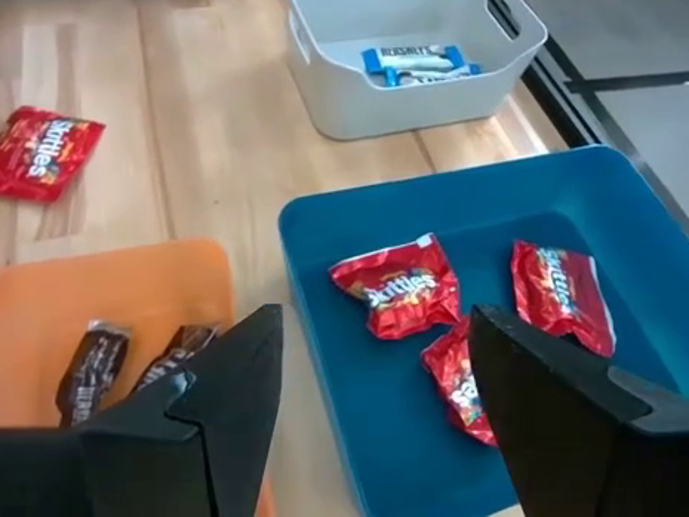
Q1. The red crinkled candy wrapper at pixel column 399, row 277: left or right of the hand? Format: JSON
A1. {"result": "right"}

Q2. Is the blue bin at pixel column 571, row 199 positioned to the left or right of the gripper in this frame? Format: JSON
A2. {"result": "right"}

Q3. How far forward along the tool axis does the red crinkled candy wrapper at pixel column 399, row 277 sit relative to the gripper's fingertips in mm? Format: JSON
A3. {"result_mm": 200}

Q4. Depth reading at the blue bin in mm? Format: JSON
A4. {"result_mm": 377}

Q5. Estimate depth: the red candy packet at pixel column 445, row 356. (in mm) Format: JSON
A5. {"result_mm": 298}

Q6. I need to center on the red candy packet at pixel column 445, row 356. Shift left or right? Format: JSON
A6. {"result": "right"}

